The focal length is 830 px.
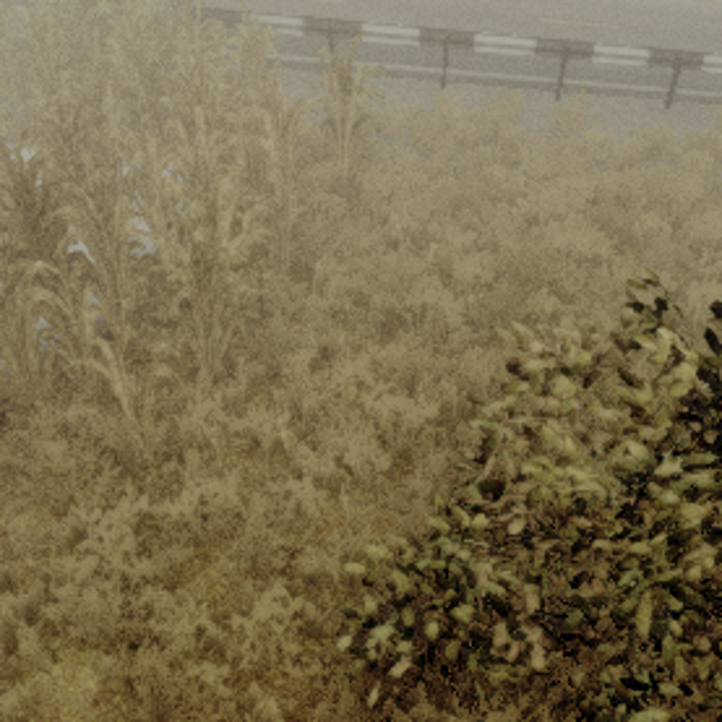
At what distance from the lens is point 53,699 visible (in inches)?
208

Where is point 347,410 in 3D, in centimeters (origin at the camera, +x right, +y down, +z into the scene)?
(-10, 47, 743)

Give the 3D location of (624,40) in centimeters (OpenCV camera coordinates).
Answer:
(550, -656, 1762)

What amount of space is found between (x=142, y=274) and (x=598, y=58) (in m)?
9.90

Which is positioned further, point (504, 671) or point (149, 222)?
point (149, 222)

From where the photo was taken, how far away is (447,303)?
847cm

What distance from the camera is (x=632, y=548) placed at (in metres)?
3.43

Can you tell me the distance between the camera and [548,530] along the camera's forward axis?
563cm

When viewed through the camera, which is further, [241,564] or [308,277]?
[308,277]

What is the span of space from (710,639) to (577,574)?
0.68 metres

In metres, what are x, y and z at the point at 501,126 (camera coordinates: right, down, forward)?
(2.21, -3.55, 13.11)

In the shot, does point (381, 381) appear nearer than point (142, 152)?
Yes

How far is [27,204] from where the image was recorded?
7.82 metres

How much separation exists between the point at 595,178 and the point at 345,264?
4.59 m

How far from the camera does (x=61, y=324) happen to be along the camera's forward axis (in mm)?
7308

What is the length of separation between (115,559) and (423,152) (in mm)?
8898

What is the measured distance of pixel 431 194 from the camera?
36.7 feet

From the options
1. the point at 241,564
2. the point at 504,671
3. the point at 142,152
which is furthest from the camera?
the point at 142,152

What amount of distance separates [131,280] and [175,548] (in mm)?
3320

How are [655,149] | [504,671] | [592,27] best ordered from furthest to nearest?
[592,27] → [655,149] → [504,671]

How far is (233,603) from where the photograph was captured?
5.75 m

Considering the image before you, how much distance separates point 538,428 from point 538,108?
11.9 meters

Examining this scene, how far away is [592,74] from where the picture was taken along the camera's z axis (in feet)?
52.1
